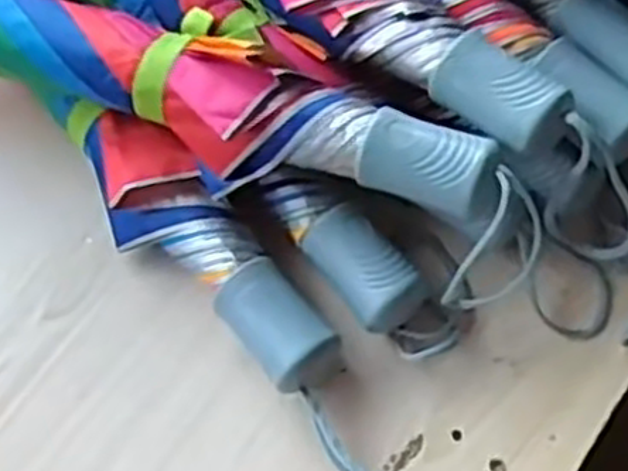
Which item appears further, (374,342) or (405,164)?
(374,342)

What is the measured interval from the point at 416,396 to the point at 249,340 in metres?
0.084

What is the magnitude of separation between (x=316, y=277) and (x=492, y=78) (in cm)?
13.1

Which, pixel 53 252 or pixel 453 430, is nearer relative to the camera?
pixel 453 430

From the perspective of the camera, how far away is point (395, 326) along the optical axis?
18.43 inches

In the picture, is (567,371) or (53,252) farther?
(53,252)

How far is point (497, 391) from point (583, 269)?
0.247 feet

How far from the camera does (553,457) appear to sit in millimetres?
454

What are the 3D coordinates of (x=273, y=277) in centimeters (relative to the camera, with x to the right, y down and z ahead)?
(-1.9, 2.0, 47.0)

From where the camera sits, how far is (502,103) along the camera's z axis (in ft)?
1.405

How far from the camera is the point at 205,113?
442mm

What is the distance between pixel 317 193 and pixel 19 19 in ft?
0.541

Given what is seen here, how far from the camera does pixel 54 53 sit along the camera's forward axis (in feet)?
1.552

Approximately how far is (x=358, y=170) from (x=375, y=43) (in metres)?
0.061

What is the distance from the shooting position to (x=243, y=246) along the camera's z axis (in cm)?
47.5

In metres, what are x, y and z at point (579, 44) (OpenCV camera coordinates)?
(0.127, -0.092, 0.469)

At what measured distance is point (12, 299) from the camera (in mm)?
513

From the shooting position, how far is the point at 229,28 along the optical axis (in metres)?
0.483

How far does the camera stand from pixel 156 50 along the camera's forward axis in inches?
18.39

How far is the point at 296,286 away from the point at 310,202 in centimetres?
4.1

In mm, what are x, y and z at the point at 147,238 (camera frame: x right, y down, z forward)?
(-80, 1, 482)
